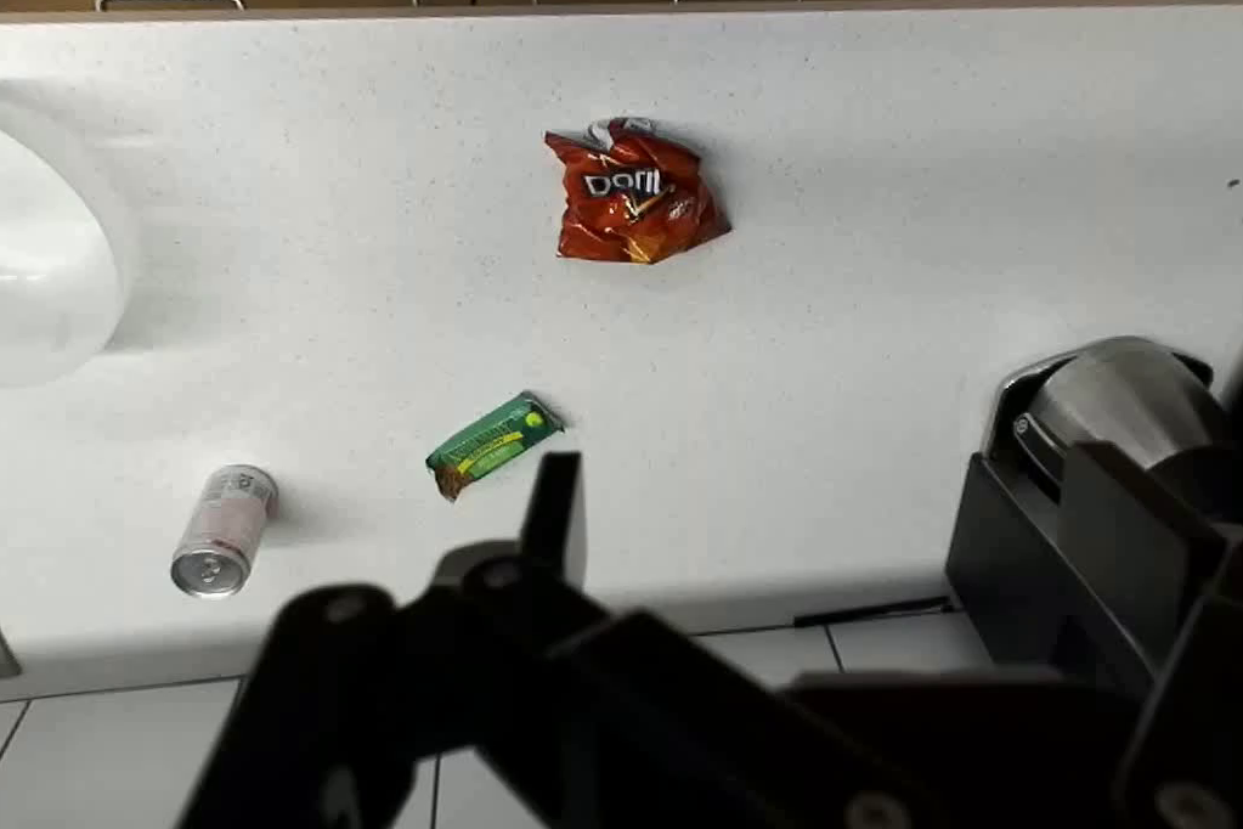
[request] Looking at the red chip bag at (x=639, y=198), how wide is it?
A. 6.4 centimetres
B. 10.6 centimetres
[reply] B. 10.6 centimetres
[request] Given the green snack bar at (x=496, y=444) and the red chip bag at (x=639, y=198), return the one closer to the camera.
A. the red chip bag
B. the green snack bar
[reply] A. the red chip bag
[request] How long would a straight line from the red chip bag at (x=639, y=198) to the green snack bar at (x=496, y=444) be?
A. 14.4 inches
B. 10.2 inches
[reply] B. 10.2 inches
